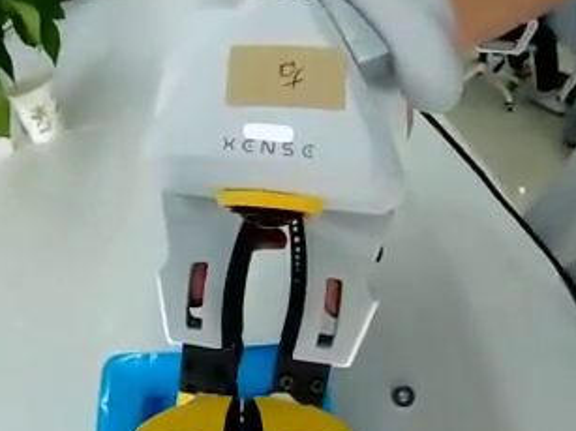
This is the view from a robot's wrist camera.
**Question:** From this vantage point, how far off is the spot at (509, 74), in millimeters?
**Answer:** Around 2093 mm

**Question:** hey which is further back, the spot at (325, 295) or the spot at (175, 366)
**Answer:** The spot at (175, 366)

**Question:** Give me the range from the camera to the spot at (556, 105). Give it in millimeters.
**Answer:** Around 1921 mm

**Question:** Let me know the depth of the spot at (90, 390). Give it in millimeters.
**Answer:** Around 228 mm

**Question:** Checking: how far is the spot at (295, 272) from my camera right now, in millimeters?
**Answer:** Around 149 mm

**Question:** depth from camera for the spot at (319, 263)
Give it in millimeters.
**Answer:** Around 145 mm

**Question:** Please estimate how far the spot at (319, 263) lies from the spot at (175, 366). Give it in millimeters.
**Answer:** Around 114 mm

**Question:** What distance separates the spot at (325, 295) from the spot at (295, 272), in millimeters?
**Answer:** Around 14 mm

